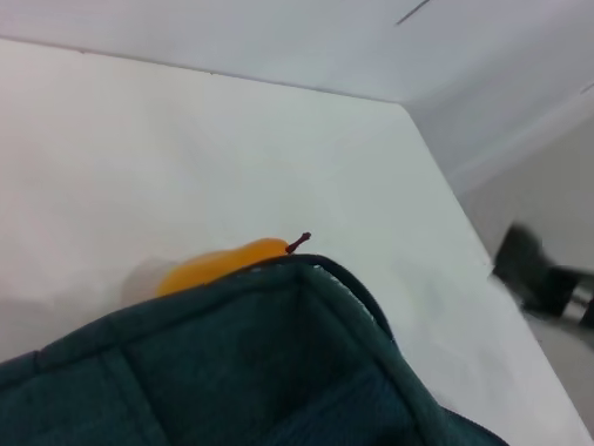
Taking depth into account, the spot at (134, 258) and the spot at (510, 350) are 508 millimetres apart.
From where the picture was taken, the spot at (177, 173) is about 505 millimetres away.
The spot at (8, 46) lies at a distance from the spot at (177, 173) of about 131 millimetres.
Depth comparison of the spot at (407, 119) and the spot at (8, 46): the farther is the spot at (407, 119).
Looking at the spot at (490, 169) and the spot at (510, 350), the one further back is the spot at (490, 169).
